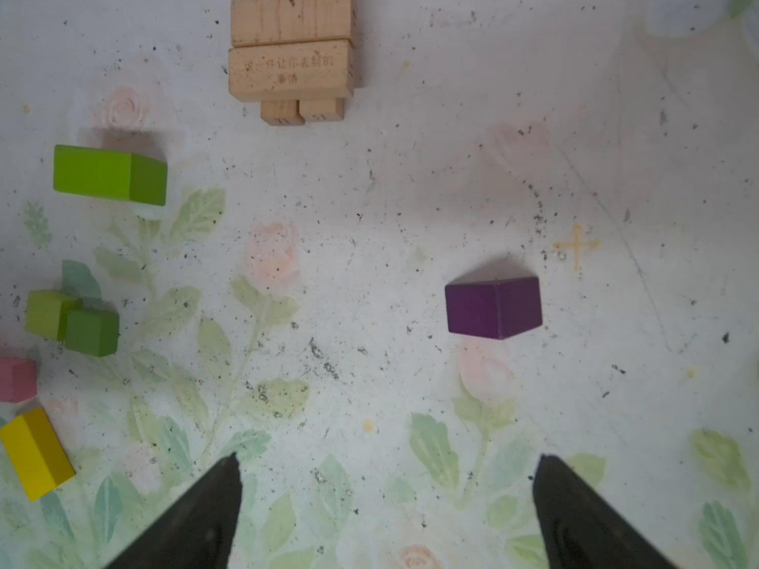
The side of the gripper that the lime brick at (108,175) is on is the left.
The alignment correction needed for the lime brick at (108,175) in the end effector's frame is 18 centimeters to the left and 4 centimeters up.
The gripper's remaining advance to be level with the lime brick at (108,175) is 17 centimeters.
